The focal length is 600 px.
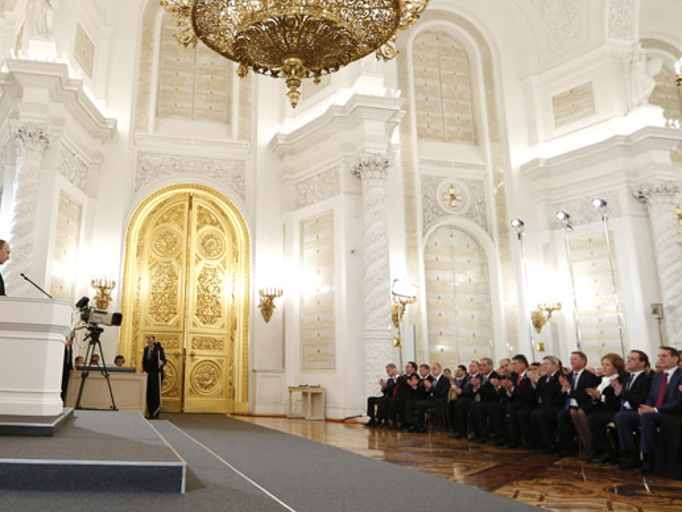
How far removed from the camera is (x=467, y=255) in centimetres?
1291

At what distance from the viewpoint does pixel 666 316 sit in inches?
455

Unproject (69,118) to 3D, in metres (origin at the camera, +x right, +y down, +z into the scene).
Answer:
(-4.75, -2.41, 10.36)

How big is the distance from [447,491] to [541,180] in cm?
1051

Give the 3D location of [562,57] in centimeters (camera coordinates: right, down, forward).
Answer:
(494, -443, 1358)

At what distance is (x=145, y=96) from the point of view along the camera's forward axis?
1229 centimetres

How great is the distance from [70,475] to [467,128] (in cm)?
1228

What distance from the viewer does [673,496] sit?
13.2 feet

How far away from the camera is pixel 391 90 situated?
11.0 metres

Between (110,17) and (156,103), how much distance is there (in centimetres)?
192

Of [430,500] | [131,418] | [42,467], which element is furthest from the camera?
[131,418]

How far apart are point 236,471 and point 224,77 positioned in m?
10.6

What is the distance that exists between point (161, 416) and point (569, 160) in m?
9.53

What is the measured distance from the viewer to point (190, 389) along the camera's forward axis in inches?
456

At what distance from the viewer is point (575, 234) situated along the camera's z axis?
12707mm

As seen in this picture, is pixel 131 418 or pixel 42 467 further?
pixel 131 418

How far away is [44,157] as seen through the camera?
989 centimetres

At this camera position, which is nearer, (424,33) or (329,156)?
(329,156)

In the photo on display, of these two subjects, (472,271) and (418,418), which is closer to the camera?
(418,418)

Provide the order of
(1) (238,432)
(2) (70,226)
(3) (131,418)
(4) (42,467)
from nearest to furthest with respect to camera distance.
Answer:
(4) (42,467), (3) (131,418), (1) (238,432), (2) (70,226)

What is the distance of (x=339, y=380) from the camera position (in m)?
10.4

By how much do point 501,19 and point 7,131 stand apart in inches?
433

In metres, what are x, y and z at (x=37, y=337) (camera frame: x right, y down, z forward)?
(-2.22, 0.59, 4.33)
